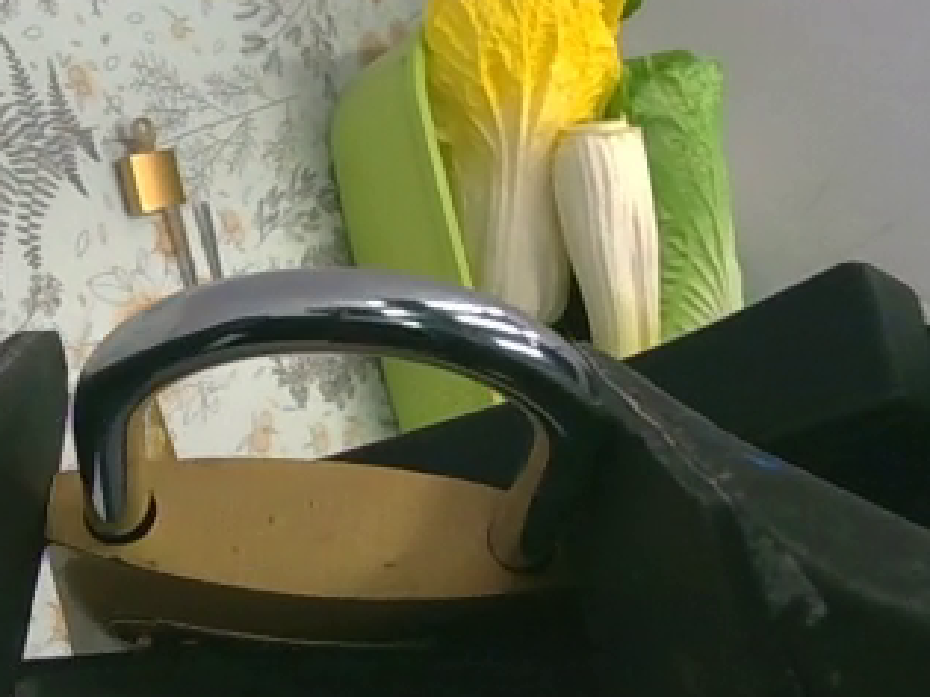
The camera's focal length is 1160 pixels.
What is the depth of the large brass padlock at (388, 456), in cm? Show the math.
Real size ≈ 5.4 cm
Endpoints: (79, 452), (580, 459)
Size in pixels = √((580 − 79)² + (459 − 452)²) = 501 px
Distance from the camera = focal length × real size ÷ size in pixels = 1160 × 5.4 ÷ 501 = 12.5 cm
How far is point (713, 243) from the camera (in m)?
0.630
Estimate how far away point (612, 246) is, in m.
0.582
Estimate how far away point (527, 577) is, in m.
0.137
